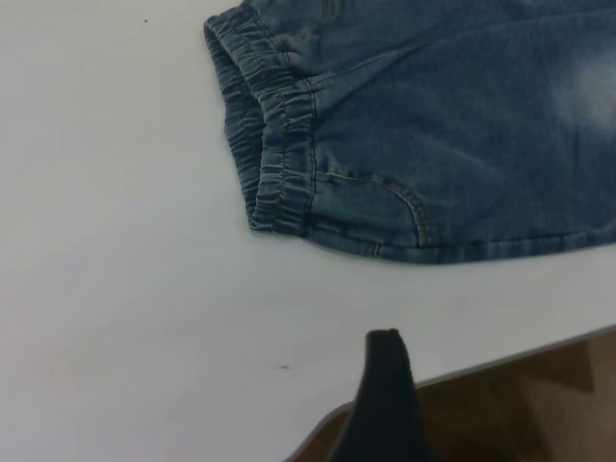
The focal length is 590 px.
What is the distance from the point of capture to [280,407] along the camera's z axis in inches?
15.61

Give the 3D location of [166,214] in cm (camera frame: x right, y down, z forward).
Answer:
(-12.2, -2.0, 48.7)

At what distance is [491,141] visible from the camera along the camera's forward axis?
1.528ft

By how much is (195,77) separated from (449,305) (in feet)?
1.046

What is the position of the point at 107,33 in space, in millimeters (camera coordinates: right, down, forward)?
(-207, -205, 595)

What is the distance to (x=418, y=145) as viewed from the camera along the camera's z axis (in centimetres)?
47.3

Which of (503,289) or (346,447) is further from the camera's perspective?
(503,289)

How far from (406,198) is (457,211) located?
40 mm

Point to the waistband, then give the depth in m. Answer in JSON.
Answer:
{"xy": [274, 143], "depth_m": 0.484}

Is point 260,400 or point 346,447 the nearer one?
point 346,447

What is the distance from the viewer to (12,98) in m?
0.558

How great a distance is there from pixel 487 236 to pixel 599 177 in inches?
3.81

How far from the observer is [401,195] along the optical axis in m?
0.459

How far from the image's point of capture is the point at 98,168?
514 mm

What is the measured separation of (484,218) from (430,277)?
62 millimetres

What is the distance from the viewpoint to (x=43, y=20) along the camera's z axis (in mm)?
607

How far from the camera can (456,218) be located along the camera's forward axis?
0.451 m
